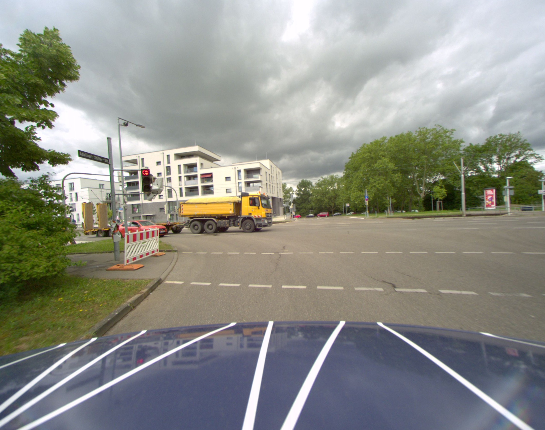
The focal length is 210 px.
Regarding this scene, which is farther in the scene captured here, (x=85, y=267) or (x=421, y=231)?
(x=421, y=231)

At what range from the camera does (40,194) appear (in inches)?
205

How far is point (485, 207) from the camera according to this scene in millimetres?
39399

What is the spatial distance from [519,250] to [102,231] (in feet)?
89.6

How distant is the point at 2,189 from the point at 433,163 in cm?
5801

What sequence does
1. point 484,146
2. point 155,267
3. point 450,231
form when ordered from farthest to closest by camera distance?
1. point 484,146
2. point 450,231
3. point 155,267

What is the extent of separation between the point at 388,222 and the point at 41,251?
24.7 metres

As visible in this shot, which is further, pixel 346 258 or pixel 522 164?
pixel 522 164

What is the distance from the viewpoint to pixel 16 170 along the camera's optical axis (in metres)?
7.54

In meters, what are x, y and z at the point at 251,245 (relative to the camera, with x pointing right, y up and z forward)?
(-1.09, -1.53, 10.65)

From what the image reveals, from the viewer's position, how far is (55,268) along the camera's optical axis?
445cm

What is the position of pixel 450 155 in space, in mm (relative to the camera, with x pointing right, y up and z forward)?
(36938, 12242, 44096)

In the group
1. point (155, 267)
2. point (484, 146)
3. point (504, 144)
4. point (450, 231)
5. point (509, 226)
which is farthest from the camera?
point (484, 146)

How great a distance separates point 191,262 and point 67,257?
3.50 m

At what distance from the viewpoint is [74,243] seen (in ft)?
16.2

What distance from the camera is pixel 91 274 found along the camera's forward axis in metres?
6.25

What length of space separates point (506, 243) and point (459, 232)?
149 inches

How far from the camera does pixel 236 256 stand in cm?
819

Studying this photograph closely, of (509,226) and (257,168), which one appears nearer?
(509,226)

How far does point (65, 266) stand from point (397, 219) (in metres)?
29.8

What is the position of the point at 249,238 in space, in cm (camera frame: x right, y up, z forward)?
(-148, -151, 1364)

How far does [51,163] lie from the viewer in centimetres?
751

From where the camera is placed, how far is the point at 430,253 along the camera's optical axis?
7.19m
